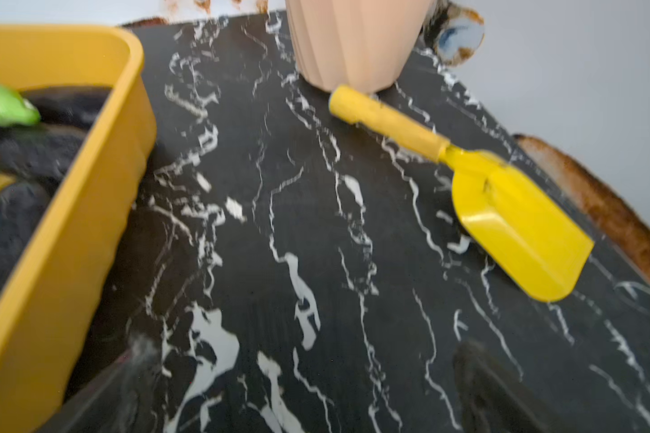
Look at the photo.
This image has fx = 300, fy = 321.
(1) If I push the dark eggplant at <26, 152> from its left side, will it move away from the centre or toward the centre of the photo?
Solution: toward the centre
(2) Which way should I slide the picture under the crop box to centre the dark eggplant, right or left?
Solution: right
(3) Which way does the yellow tray at <5, 391> travel if it's shoved inward, toward the photo's middle, right or left?
Solution: right
(4) If the image is split into two equal columns numbered 0 and 1 from the left, which holds the yellow tray at <5, 391>, column 1 or column 0?
Solution: column 0
